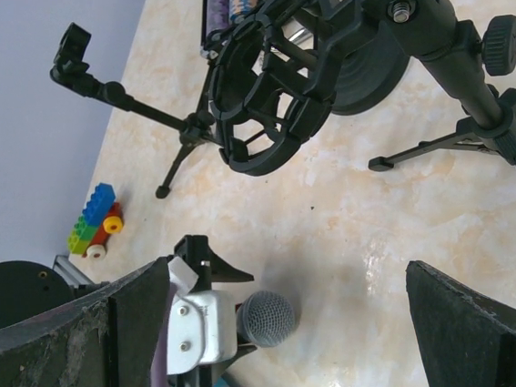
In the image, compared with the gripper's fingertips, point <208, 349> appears lower.
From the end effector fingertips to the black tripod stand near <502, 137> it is 6.0 inches.
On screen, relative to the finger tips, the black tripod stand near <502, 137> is higher.
